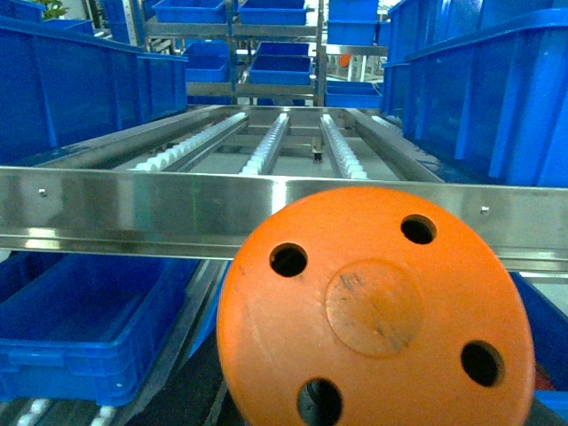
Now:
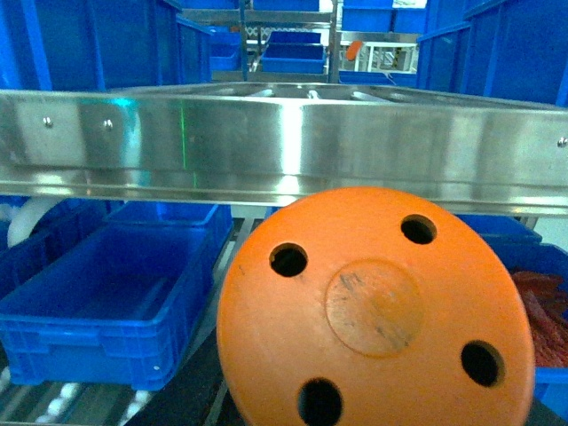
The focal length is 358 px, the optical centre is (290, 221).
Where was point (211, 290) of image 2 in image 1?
[183, 306]
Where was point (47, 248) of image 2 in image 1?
[27, 266]
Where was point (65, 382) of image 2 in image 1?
[35, 399]
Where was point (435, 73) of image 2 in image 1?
[395, 100]
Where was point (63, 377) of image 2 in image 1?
[33, 394]
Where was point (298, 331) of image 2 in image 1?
moved
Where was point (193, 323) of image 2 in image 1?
[162, 340]
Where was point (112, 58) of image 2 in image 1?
[67, 110]
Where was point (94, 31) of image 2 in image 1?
[46, 91]
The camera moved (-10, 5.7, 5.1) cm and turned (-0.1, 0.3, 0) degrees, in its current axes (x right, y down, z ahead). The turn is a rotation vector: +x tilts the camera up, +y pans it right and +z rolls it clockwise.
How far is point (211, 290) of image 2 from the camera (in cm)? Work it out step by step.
In image 1: (183, 306)
Lens distortion: small
With the camera's turn undone = (183, 306) rotated by (0.1, -0.3, 0) degrees = (181, 305)
Shift in x = 181 - 211 = -30 px
Pixels from centre = 181 - 290 = -109 px
Depth = (focal length * move right - pixels from centre * move ahead) / shift = (358 * (-10) - (-109) * 5.1) / (-30) = (-3580 - (-555.9)) / (-30) = -3024.1 / (-30) = 100.8 cm
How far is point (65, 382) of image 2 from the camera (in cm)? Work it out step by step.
In image 1: (35, 399)
Lens distortion: small
With the camera's turn undone = (35, 399) rotated by (0.1, -0.3, 0) degrees = (32, 399)
Shift in x = 32 - 65 = -33 px
Pixels from centre = 32 - 290 = -258 px
Depth = (focal length * move right - pixels from centre * move ahead) / shift = (358 * (-10) - (-258) * 5.1) / (-33) = (-3580 - (-1315.8)) / (-33) = -2264.2 / (-33) = 68.6 cm
